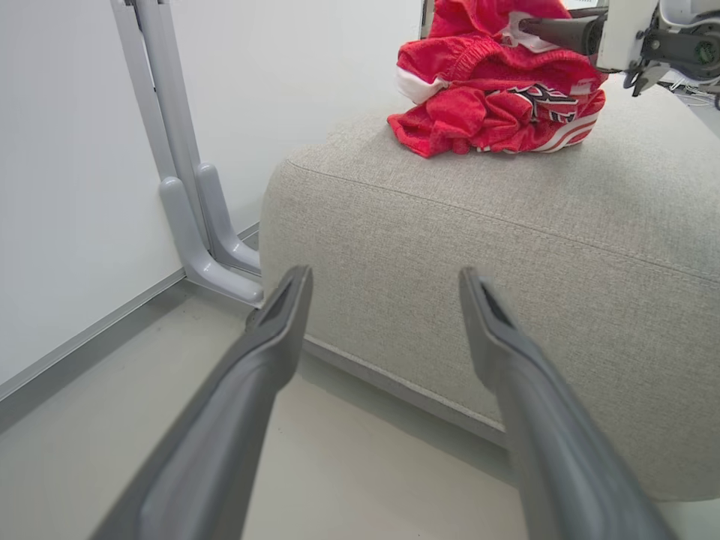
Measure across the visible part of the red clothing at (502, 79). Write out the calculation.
Real span ≈ 18.3 cm
Edge pixels: (397, 79), (606, 79)
Span in the image = 606 − 397 = 209 px
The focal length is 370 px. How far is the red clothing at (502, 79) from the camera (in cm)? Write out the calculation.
Depth = focal length × real span / span in the image = 370 × 18.3 / 209 = 32.4 cm
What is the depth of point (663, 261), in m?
0.265
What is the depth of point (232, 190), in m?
0.658
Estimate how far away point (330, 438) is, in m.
0.458
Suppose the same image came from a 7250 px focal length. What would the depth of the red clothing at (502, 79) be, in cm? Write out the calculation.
Depth = focal length × real span / span in the image = 7250 × 18.3 / 209 = 634.8 cm
